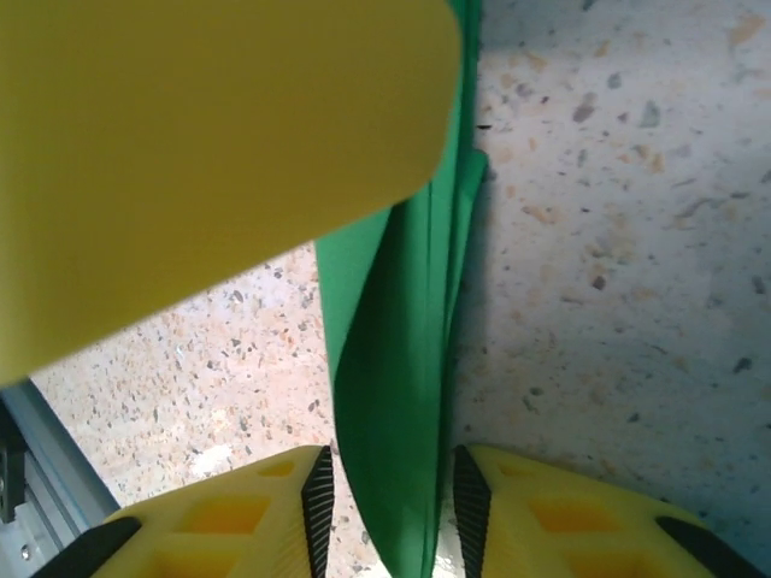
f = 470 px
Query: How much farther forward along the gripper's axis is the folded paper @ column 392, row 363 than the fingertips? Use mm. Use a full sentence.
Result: Along where the gripper points, the separation between its tips and the folded paper @ column 392, row 363 is 11 millimeters.
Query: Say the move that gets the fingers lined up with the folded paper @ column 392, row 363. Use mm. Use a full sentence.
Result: The horizontal and vertical correction to target the folded paper @ column 392, row 363 is 0 millimeters left and 17 millimeters up.
